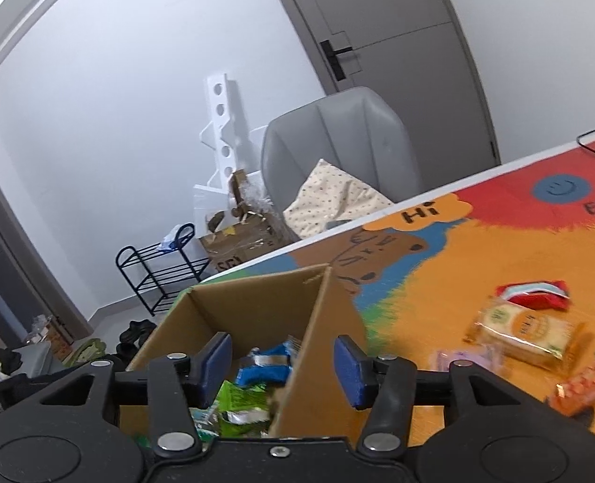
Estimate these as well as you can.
1. Which one is closer up, the spot at pixel (93, 238) or the spot at pixel (294, 112)? Format: JSON
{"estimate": "spot at pixel (294, 112)"}
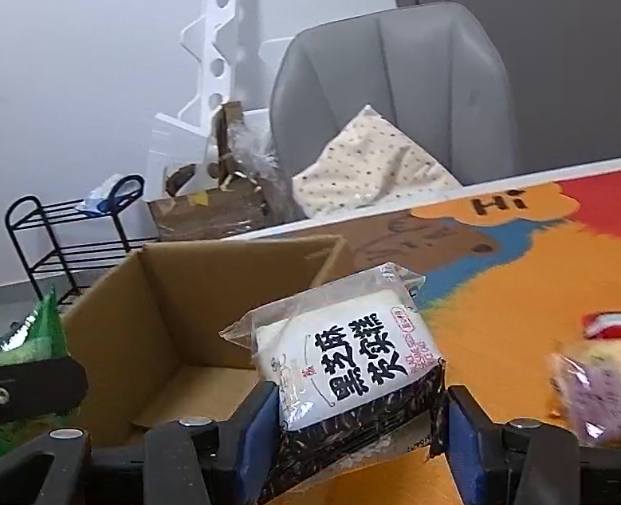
2. Which one is closer up, the spot at pixel (112, 226) or the spot at pixel (360, 156)? Format: JSON
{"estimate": "spot at pixel (360, 156)"}
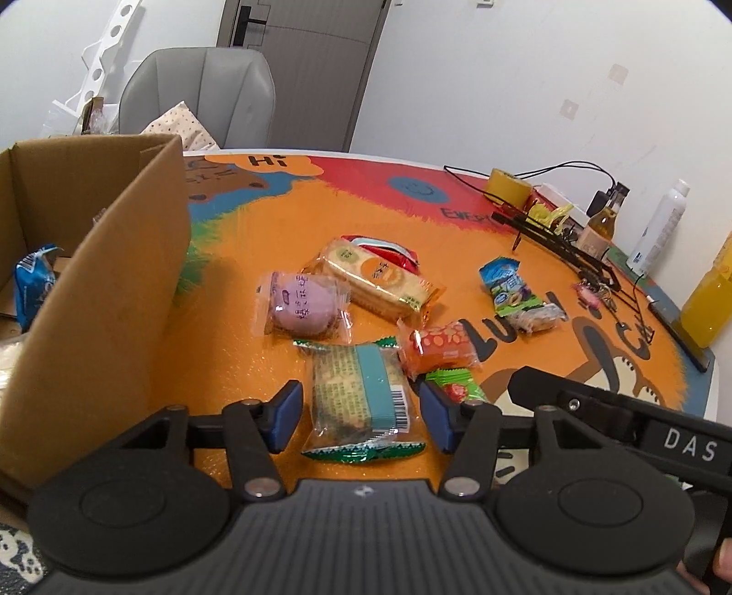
3. Which one is closer up, the spot at pixel (439, 542) or the spot at pixel (307, 48)? Format: JSON
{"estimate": "spot at pixel (439, 542)"}
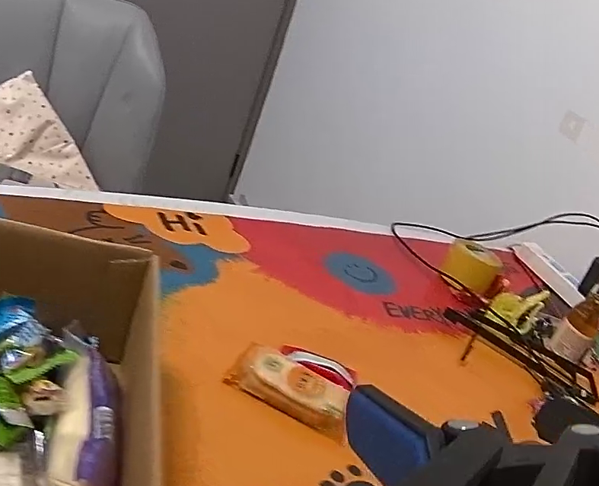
4. Which one is closer up, the spot at pixel (227, 336) or the spot at pixel (422, 15)? Format: JSON
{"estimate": "spot at pixel (227, 336)"}
